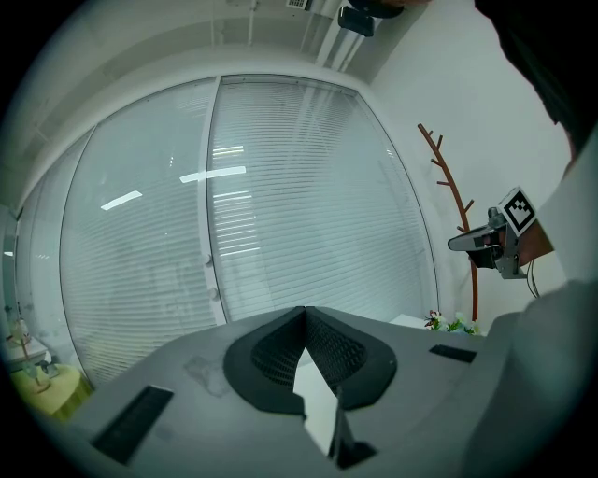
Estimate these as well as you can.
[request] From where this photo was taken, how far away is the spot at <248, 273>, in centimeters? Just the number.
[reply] 41.5
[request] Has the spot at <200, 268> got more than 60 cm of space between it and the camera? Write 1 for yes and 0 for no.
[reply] 0
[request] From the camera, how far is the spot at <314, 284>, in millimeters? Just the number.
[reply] 458
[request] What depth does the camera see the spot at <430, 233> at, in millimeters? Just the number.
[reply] 648
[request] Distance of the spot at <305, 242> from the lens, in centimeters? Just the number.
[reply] 47.6
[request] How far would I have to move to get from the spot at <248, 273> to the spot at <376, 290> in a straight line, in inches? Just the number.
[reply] 19.2
